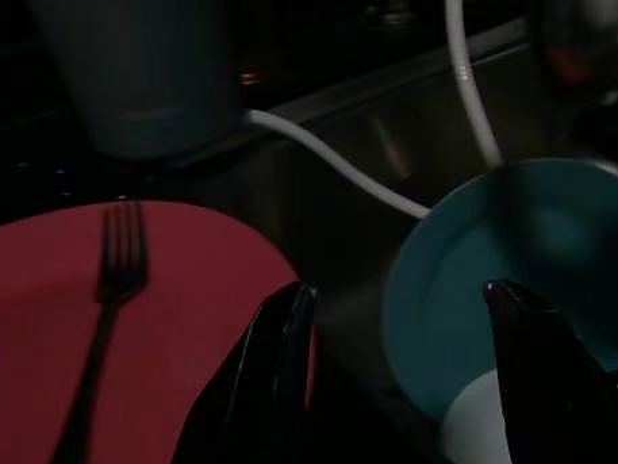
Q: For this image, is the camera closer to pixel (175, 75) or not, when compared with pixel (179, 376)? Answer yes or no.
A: No
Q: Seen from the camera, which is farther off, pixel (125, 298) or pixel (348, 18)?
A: Pixel (348, 18)
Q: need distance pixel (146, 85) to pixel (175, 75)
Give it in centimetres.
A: About 1.8 cm
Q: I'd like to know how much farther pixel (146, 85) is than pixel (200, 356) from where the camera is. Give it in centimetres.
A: About 12.6 cm
